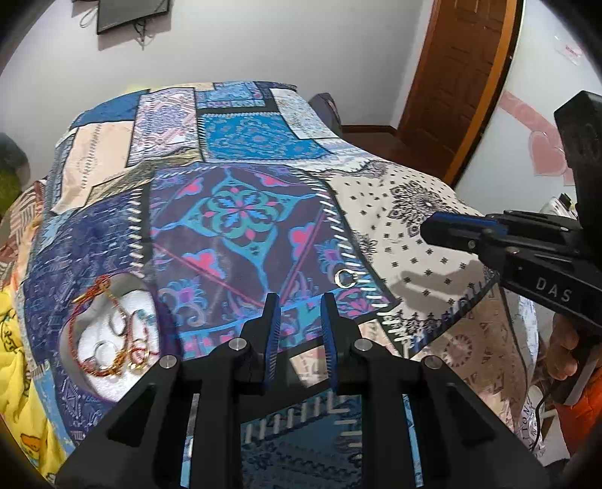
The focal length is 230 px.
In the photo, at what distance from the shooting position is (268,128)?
1.685ft

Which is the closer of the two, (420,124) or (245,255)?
(245,255)

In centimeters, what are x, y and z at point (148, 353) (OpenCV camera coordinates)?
(-9.8, 7.1, 11.0)

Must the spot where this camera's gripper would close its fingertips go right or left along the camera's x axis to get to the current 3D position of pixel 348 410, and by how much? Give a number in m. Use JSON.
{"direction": "right", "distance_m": 0.032}

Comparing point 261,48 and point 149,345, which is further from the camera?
point 261,48

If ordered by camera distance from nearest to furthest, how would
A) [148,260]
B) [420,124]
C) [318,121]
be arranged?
1. [148,260]
2. [318,121]
3. [420,124]

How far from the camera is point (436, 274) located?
0.632 ft

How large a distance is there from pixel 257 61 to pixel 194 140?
103.4cm

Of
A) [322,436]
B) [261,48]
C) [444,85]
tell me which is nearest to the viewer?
[322,436]

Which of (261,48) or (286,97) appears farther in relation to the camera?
(261,48)

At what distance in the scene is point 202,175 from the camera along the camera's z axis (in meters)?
0.240

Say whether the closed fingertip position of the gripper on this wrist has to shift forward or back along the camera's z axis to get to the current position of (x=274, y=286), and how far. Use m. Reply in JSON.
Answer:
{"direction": "forward", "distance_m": 0.061}

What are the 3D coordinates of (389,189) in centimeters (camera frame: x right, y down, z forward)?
(11.3, -6.8, 27.9)

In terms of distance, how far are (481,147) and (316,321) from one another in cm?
117.8

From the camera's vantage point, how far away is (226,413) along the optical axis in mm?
48

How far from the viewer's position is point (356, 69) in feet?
4.366

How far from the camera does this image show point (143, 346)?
0.113 metres

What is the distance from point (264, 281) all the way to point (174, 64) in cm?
134.3

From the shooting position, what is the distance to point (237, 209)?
214 millimetres

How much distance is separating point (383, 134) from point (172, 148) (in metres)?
2.039

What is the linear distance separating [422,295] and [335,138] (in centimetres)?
47.1

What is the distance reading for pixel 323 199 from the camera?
0.812 feet

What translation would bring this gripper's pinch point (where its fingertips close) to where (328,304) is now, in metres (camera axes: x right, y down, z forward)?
(0.014, -0.004, -0.017)

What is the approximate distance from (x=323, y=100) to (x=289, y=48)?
42.8cm

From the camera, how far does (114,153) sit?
0.353m

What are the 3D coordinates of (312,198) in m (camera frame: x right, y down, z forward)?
(0.011, -0.046, 0.244)

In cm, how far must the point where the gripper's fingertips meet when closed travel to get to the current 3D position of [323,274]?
8.3
